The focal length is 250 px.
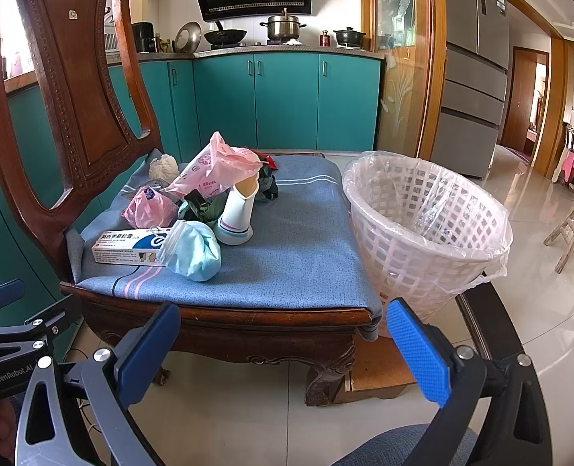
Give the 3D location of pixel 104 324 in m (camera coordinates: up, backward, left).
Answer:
(-0.128, -0.256, 0.253)

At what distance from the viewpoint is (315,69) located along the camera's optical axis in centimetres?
133.4

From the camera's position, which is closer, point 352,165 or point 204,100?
point 352,165

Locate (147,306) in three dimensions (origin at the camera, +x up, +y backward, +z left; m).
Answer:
(-0.079, -0.228, 0.150)

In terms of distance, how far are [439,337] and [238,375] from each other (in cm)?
60.2

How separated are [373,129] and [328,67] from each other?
0.545 metres

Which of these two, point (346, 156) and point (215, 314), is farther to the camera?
point (346, 156)

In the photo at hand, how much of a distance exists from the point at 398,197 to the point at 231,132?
1.459m

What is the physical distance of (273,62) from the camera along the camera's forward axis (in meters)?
1.309

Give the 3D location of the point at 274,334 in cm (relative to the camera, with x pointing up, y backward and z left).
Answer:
(-10.8, -24.9, 1.3)

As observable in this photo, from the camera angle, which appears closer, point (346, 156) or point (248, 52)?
point (248, 52)

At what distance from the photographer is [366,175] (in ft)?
1.267

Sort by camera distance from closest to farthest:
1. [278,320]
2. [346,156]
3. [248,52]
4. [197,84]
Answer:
1. [278,320]
2. [248,52]
3. [197,84]
4. [346,156]

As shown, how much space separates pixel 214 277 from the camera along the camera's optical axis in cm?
25.2

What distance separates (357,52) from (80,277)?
68.59 inches

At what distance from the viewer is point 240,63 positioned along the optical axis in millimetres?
1308

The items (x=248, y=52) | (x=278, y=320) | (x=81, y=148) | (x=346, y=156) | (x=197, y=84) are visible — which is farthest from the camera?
(x=346, y=156)

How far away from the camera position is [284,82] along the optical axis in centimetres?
139.6

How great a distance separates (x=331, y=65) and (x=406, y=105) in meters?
0.570

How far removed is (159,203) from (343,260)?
0.848 feet

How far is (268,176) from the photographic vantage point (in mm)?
354

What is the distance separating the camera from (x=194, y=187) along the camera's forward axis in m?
0.287

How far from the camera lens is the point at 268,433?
42.7 centimetres
